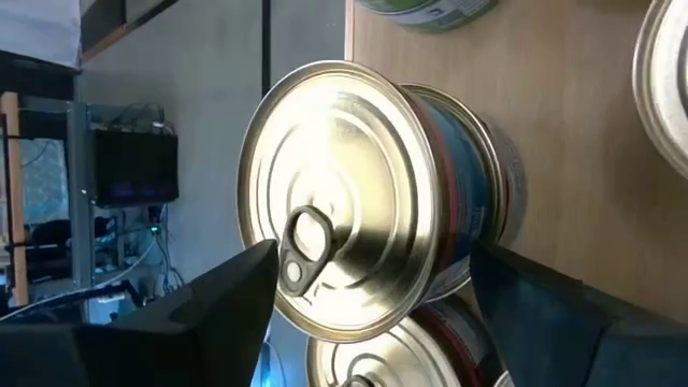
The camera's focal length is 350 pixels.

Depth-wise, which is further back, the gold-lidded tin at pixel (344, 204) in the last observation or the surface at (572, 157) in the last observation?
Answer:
Checking the gold-lidded tin at pixel (344, 204) in the last observation against the surface at (572, 157) in the last observation, the farther from the camera turns out to be the surface at (572, 157) in the last observation.
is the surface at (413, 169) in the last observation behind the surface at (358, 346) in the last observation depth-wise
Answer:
Nope
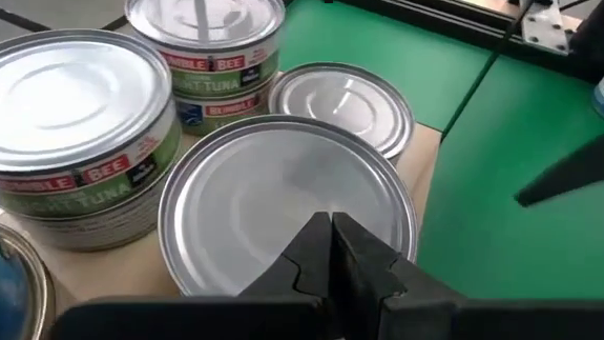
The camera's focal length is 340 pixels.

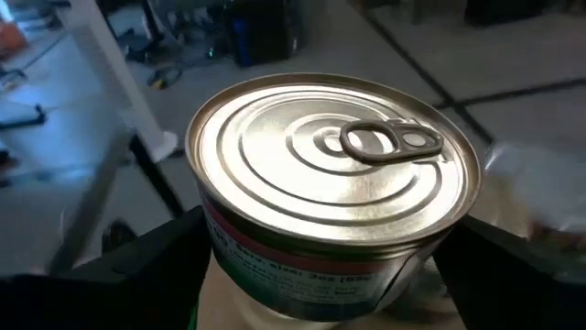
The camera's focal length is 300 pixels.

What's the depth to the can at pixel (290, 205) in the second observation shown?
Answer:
The distance from the camera to the can at pixel (290, 205) in the second observation shown is 4.6 inches.
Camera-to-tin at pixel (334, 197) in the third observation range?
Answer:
The estimated depth of the tin at pixel (334, 197) in the third observation from the camera is 3.0 inches.
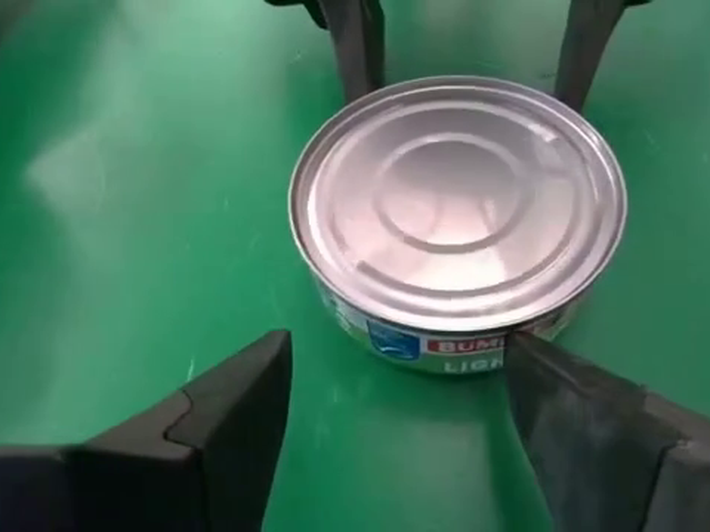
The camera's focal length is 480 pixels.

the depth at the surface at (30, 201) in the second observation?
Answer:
The range from the camera to the surface at (30, 201) in the second observation is 4.9 inches.
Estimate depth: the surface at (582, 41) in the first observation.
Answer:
The depth at the surface at (582, 41) in the first observation is 5.1 inches.
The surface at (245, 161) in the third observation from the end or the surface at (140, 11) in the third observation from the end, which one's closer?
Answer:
Comparing how far the surface at (140, 11) in the third observation from the end and the surface at (245, 161) in the third observation from the end are from the camera, the nearer is the surface at (245, 161) in the third observation from the end.
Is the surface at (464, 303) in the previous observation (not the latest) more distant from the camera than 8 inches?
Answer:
Nope
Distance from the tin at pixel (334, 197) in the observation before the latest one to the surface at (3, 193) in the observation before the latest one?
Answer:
The tin at pixel (334, 197) in the observation before the latest one lies at a distance from the surface at (3, 193) in the observation before the latest one of about 93.1 inches.
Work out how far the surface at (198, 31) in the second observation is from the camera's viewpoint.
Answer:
Relative to the camera, the surface at (198, 31) in the second observation sits at a depth of 6.8 inches.
